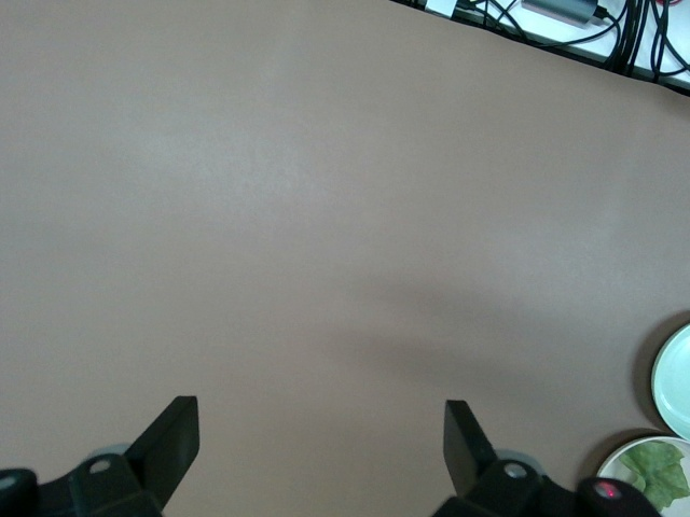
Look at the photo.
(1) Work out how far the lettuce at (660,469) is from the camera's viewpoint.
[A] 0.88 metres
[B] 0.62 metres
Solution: B
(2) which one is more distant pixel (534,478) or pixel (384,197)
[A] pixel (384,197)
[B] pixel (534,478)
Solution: A
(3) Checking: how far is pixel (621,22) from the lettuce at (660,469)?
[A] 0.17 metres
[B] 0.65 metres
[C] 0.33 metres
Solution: B
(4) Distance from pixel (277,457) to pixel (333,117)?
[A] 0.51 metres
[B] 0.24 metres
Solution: A
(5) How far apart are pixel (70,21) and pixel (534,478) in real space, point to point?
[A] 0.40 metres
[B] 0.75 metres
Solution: B
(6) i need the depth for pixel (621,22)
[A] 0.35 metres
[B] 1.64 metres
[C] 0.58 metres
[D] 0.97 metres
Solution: C
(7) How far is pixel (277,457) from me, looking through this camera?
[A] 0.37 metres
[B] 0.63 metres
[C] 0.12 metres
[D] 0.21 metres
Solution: B
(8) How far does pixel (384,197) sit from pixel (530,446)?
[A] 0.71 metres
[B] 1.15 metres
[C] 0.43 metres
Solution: C
